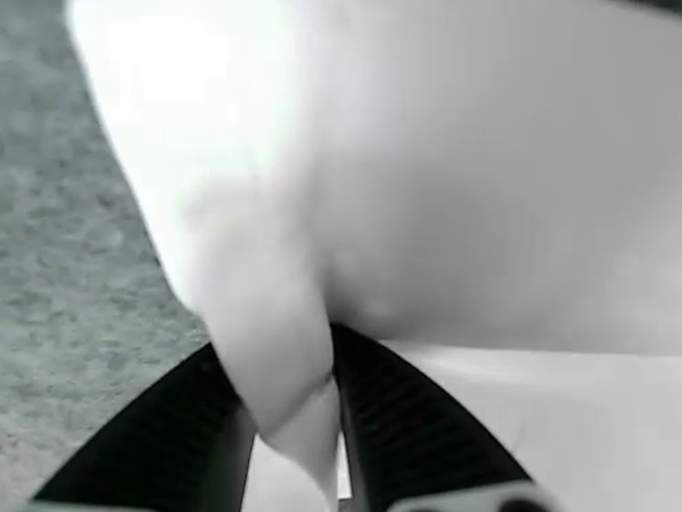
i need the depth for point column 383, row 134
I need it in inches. 2.8 in.
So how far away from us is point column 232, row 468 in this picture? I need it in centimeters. 9.6 cm.
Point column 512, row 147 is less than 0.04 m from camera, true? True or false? False.
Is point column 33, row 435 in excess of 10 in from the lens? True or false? False.
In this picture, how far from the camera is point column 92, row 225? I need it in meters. 0.089 m.
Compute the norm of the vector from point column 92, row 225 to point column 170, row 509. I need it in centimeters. 4.1 cm.
